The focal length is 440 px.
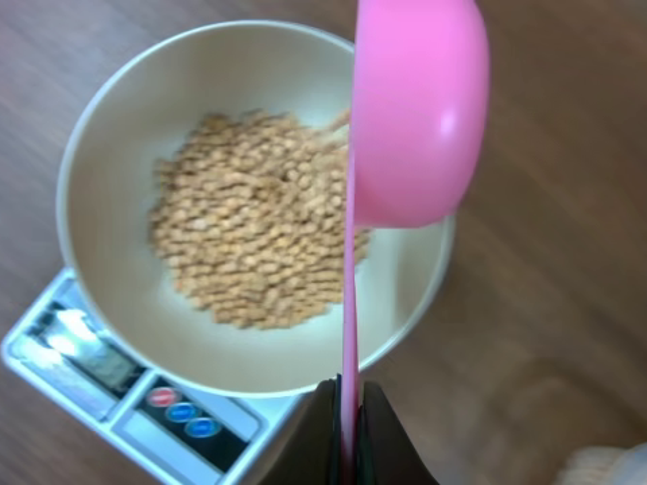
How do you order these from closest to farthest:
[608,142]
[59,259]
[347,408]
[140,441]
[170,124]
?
1. [347,408]
2. [170,124]
3. [140,441]
4. [59,259]
5. [608,142]

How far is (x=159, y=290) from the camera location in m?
0.230

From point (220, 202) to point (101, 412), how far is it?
139 millimetres

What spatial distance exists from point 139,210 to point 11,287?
11.2 cm

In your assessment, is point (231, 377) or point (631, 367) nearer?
point (231, 377)

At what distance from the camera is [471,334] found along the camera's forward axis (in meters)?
0.298

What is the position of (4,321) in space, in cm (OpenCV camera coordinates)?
(-19.0, 4.7, 27.1)

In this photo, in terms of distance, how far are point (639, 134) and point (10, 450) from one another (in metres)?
0.489

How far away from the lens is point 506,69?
0.331 metres

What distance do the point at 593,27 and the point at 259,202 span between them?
32.0 centimetres

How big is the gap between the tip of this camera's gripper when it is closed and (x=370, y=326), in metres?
0.117

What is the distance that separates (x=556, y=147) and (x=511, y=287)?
11.7 centimetres

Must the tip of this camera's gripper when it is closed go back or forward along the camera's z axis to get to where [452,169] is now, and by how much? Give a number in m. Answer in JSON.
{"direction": "forward", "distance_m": 0.018}

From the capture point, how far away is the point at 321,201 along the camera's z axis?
9.55 inches

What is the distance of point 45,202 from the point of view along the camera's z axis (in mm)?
283

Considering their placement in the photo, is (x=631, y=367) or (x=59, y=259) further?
(x=631, y=367)

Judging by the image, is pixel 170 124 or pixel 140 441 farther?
pixel 140 441

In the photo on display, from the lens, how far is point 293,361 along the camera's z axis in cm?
21.1

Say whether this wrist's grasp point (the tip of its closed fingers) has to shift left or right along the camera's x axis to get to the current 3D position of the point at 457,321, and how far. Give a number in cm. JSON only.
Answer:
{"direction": "right", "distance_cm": 8.8}

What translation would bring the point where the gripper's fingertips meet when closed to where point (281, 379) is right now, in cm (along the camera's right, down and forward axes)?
(-2.4, 2.5, 9.8)

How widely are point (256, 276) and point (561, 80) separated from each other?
0.287 metres

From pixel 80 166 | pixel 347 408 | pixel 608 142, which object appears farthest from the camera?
pixel 608 142

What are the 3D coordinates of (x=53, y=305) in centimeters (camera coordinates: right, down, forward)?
(-15.3, 3.6, 25.7)

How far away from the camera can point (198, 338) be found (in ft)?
0.720

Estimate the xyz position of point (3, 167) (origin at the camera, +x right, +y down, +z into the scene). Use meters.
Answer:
(-0.200, -0.047, 0.284)

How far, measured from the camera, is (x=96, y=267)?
19.4 centimetres

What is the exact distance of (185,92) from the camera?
0.222 m
